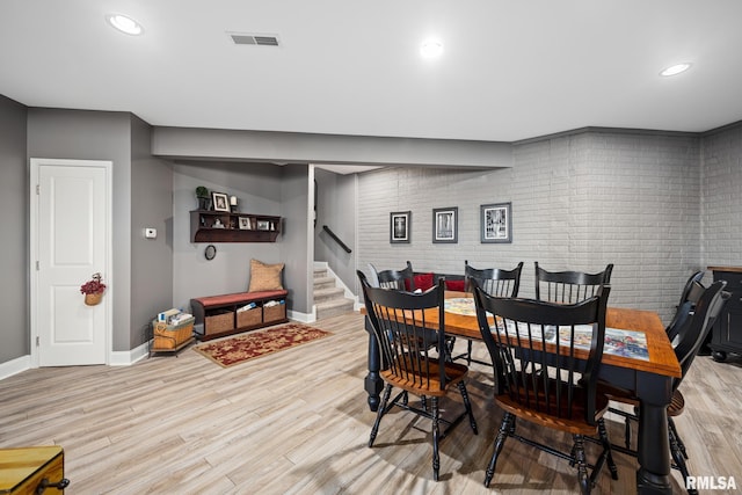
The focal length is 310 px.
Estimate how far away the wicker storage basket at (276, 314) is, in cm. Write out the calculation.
Edges: (262, 313), (286, 313)
Physical span ≈ 35.5 cm
Span in pixels = 286 − 262 = 24 px
Distance = focal length × physical span ÷ span in pixels = 310 × 35.5 ÷ 24 = 458.5 cm
